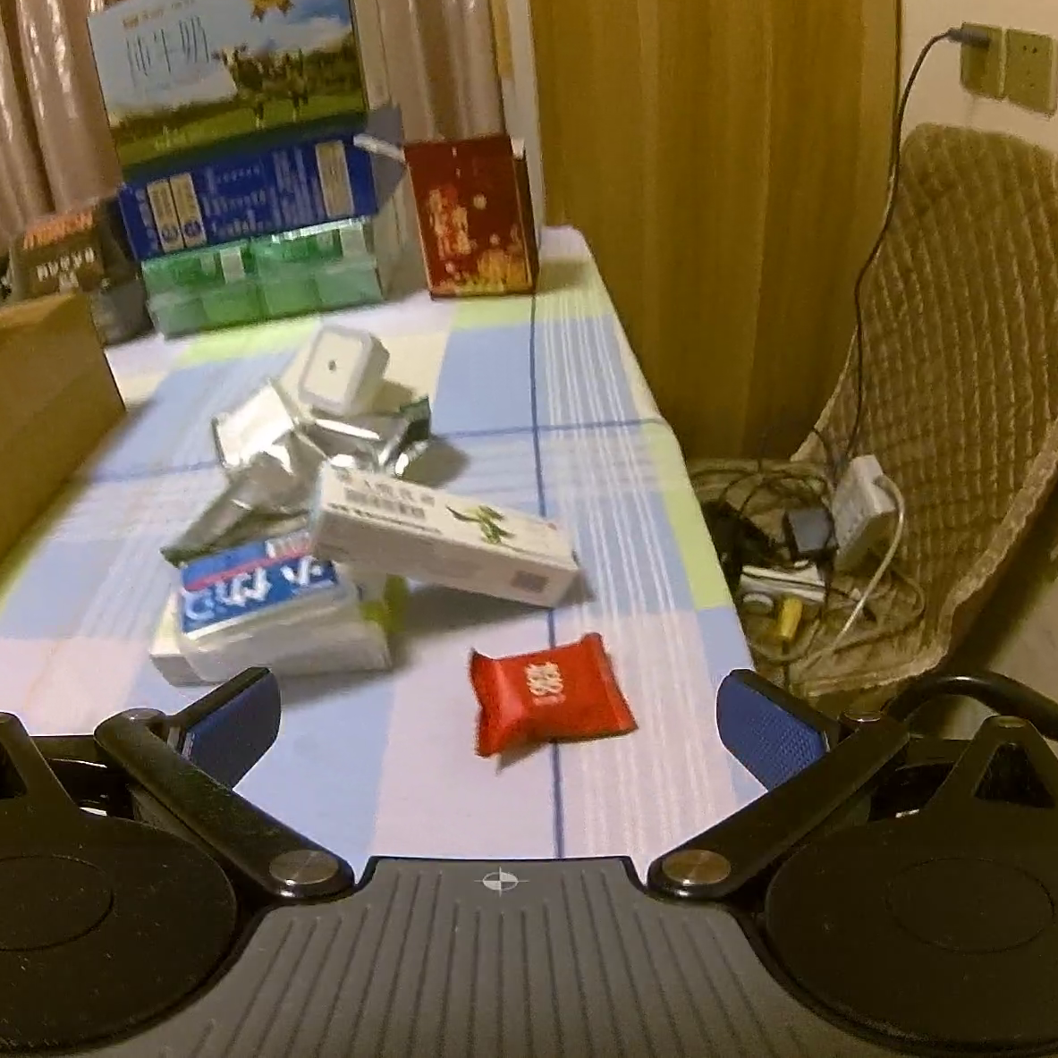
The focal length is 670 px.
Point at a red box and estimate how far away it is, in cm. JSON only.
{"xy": [473, 188], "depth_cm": 56.3}
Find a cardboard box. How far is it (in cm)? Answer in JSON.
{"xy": [255, 42], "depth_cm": 47.4}
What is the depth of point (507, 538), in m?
0.321
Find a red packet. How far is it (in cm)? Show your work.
Pixel: (557, 692)
Edge pixels: (479, 704), (614, 681)
Apparent size = √((614 - 479)² + (704 - 681)²) = 137 px
Physical size ≈ 6.1 cm
Depth = focal length × physical size / apparent size = 670 × 6.1 / 137 = 29.8 cm
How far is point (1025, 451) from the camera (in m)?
0.499
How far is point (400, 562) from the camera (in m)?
0.302
